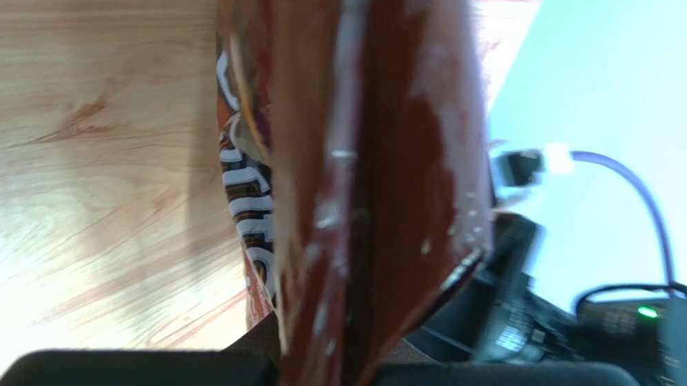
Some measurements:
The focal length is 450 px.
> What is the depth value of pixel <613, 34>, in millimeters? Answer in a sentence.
It's 525 millimeters away.
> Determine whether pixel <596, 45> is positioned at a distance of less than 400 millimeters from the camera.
no
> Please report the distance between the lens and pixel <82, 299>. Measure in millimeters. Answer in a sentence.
The camera is 169 millimeters from pixel <82, 299>.
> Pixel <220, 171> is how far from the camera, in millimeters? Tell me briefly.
201 millimeters, roughly.
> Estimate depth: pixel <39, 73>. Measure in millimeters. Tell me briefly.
Depth: 117 millimeters.
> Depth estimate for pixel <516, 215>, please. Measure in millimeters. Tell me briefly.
Approximately 249 millimeters.
